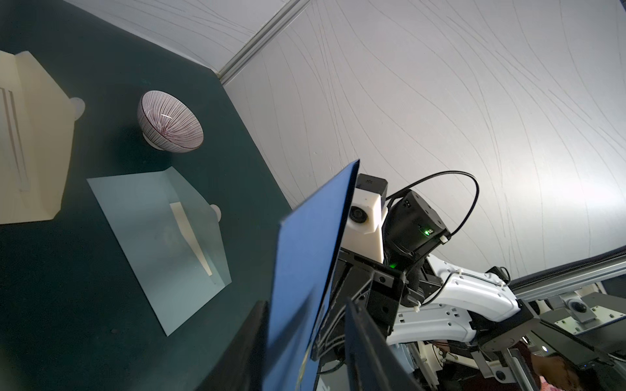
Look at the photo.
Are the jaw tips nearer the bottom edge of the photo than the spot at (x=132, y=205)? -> Yes
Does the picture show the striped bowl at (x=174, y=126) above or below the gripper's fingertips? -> Above
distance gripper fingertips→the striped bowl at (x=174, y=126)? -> Around 42.7 cm
